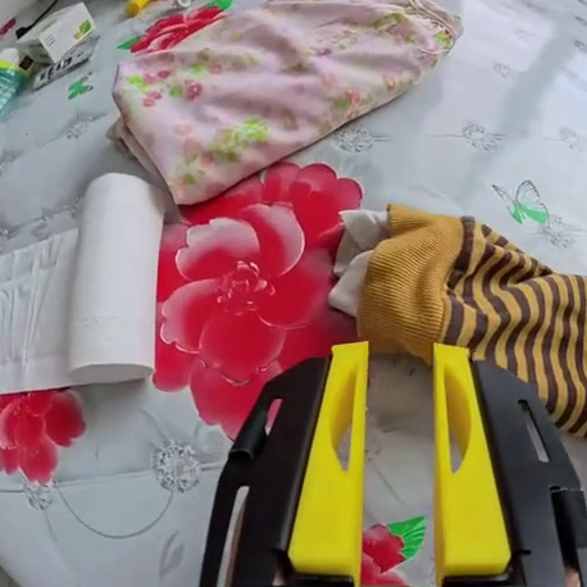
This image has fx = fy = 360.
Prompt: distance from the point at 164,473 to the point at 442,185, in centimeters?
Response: 26.5

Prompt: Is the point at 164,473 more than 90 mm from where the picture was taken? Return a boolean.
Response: True

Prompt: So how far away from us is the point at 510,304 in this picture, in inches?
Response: 6.8

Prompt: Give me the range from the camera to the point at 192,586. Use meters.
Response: 0.165

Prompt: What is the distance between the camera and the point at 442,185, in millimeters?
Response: 244

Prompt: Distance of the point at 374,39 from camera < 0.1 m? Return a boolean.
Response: False

